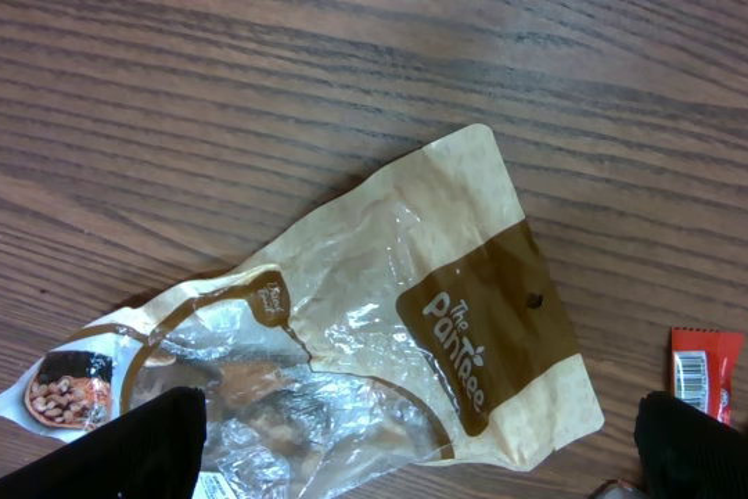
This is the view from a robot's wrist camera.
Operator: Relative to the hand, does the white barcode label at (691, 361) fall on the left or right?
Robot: Right
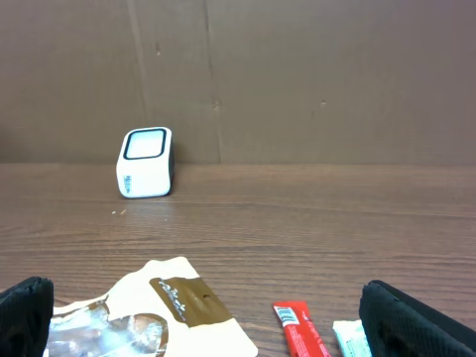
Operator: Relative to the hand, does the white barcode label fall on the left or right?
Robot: Right
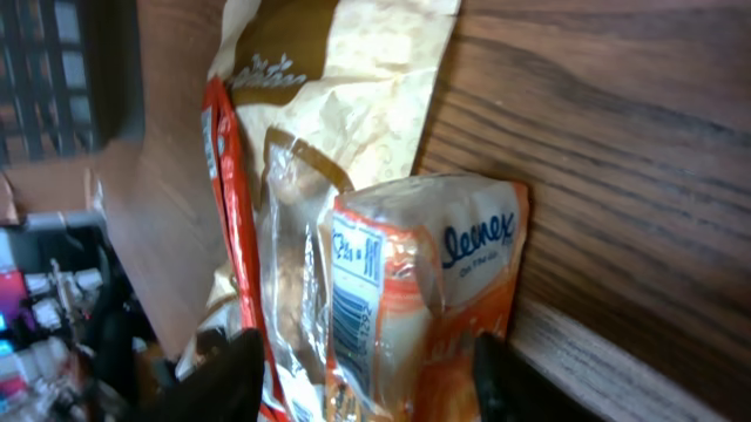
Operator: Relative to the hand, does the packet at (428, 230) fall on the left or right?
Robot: Right
